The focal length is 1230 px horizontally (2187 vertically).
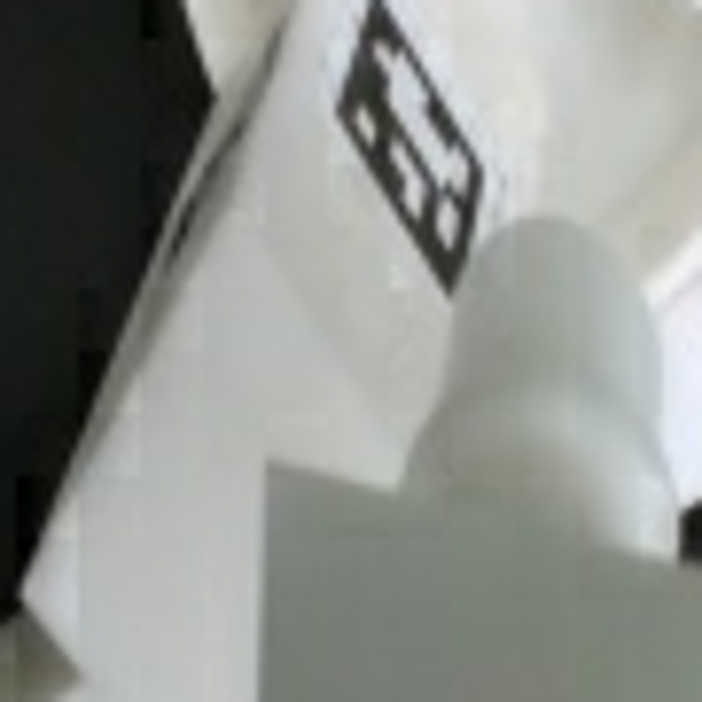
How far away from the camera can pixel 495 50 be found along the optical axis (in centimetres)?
18.0

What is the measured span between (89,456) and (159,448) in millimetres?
10

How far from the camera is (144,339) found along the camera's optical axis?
138 mm

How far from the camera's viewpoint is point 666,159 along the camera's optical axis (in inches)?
7.93

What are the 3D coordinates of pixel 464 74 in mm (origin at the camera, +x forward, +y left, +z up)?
(170, -16, 21)

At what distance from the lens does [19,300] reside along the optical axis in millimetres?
228

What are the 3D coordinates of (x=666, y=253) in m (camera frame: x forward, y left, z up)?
(0.188, -0.049, 0.009)

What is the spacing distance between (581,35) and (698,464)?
0.144 ft

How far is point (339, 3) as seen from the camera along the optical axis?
154 mm

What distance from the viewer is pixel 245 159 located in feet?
0.429

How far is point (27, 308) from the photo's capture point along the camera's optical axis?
0.749 ft

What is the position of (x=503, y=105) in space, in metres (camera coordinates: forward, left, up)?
(0.177, -0.022, 0.020)

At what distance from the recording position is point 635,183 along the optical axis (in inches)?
8.03

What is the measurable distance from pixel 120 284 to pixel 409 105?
84 millimetres

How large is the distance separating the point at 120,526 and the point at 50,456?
0.349 feet

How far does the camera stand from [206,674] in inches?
5.34
